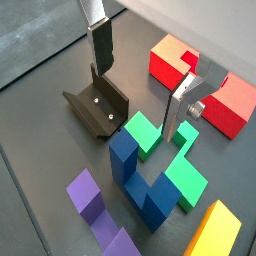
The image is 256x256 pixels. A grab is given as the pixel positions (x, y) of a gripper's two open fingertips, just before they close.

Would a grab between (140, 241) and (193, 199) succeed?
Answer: No

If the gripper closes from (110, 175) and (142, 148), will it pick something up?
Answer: Yes

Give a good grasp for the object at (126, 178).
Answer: [[132, 209], [167, 171]]

